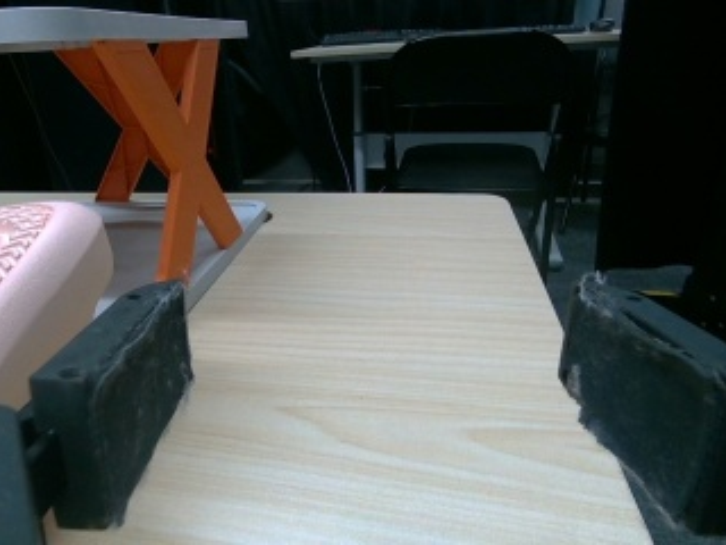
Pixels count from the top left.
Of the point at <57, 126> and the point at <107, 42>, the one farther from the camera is the point at <57, 126>.
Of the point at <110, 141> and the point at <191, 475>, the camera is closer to the point at <191, 475>.
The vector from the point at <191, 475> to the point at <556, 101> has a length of 128.0 centimetres.
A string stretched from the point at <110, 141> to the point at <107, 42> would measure 179.9 centimetres.
